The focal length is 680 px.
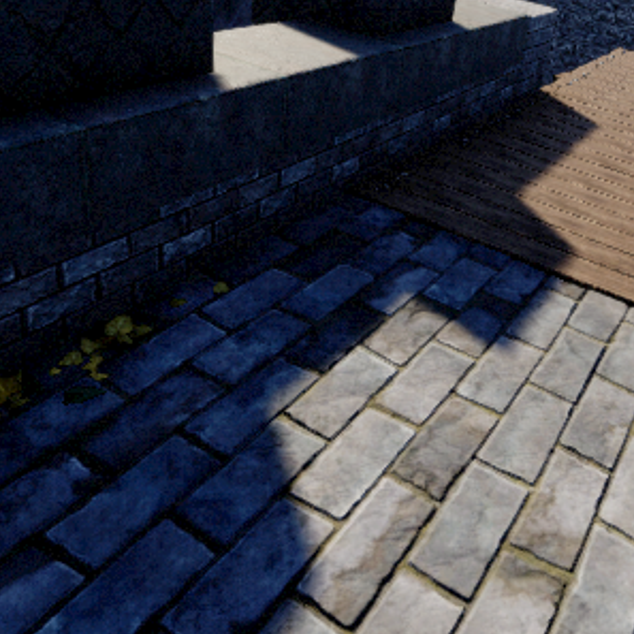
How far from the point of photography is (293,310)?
3.92 m

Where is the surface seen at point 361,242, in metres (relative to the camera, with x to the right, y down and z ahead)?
(0.32, -0.51, 4.59)

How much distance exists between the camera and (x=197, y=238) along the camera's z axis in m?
4.01

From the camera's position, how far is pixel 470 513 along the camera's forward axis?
2.84 metres

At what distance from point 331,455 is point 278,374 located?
1.82 ft

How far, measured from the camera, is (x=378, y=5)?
4.89 meters

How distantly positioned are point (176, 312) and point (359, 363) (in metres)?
1.03

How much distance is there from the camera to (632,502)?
2908mm

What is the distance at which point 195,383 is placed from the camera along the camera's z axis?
11.2 ft

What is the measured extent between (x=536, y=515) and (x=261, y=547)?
1101 mm

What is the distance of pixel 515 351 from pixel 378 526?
137 cm

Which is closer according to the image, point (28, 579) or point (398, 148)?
point (28, 579)

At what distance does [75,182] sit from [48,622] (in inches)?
66.9

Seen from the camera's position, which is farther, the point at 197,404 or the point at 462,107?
the point at 462,107

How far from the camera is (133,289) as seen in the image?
12.5 ft

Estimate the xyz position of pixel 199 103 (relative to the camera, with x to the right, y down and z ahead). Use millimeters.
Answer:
(-584, -1104, 3541)

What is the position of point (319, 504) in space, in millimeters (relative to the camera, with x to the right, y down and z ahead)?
(35, 719, 2882)

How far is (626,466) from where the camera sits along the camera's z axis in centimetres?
308

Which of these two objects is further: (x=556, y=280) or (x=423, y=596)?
(x=556, y=280)

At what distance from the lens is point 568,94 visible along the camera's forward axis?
7.80m

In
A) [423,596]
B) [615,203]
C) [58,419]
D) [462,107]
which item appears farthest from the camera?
[462,107]

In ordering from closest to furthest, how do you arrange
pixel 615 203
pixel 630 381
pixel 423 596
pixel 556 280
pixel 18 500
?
pixel 423 596 < pixel 18 500 < pixel 630 381 < pixel 556 280 < pixel 615 203

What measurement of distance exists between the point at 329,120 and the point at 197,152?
1176 mm
